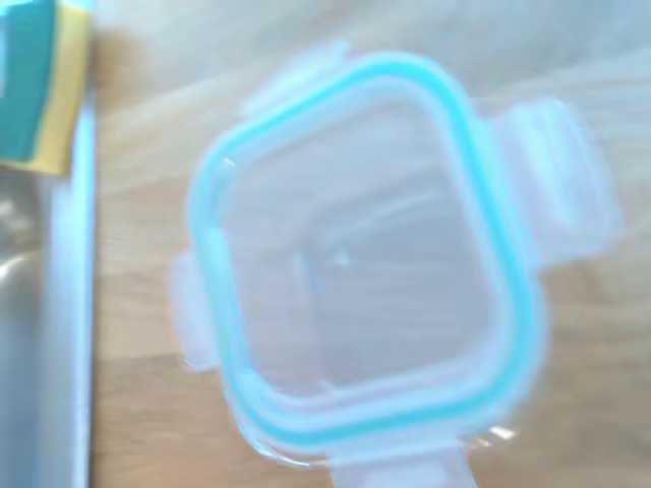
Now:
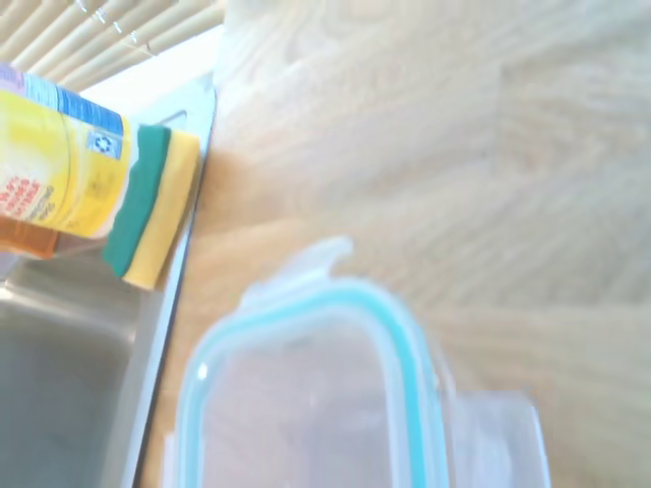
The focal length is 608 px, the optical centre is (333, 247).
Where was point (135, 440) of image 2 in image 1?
[77, 324]
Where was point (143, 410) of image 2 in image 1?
[80, 294]
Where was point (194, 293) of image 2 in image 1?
[113, 171]
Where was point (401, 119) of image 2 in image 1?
out of view
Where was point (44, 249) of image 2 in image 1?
out of view
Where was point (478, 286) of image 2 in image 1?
hidden
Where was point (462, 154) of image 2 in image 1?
out of view
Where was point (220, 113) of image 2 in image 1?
out of view
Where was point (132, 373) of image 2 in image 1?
[52, 265]
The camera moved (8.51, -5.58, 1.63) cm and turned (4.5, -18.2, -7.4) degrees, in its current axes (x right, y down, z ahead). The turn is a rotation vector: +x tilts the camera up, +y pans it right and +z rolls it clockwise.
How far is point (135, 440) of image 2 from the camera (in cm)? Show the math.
Same point in image 1: (77, 324)
Lens distortion: small
With the camera's turn undone = (77, 324) rotated by (-4.5, 18.2, 7.4) degrees = (272, 346)
Disparity in x = 272 - 135 = 137 px
Pixels from centre = 272 - 333 = -61 px
Depth = (focal length × move right - pixels from centre × move ahead) / disparity = (608 × 8.51 - (-61) × 1.63) / 137 = (5174.08 - (-99.43)) / 137 = 5273.51 / 137 = 38.5 cm
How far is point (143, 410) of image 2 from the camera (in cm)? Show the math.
Same point in image 1: (80, 294)
Lens distortion: small
With the camera's turn undone = (80, 294) rotated by (-4.5, 18.2, 7.4) degrees = (278, 318)
Disparity in x = 278 - 143 = 135 px
Pixels from centre = 278 - 333 = -55 px
Depth = (focal length × move right - pixels from centre × move ahead) / disparity = (608 × 8.51 - (-55) × 1.63) / 135 = (5174.08 - (-89.65)) / 135 = 5263.73 / 135 = 39.0 cm
